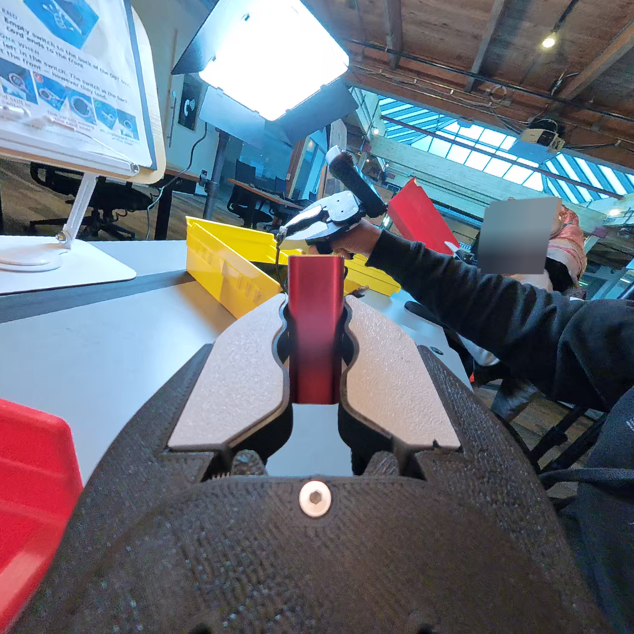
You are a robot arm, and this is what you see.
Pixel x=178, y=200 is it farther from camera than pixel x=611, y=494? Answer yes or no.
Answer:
yes
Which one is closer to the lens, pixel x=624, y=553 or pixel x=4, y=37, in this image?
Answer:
pixel x=624, y=553
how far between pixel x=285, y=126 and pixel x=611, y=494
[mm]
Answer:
about 917 mm
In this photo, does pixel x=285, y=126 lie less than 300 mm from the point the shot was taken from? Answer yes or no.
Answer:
no
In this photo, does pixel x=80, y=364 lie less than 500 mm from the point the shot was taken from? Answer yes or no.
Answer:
yes
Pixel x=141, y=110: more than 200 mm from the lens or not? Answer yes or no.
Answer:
yes
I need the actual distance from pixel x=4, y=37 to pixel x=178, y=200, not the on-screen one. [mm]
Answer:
about 5301 mm
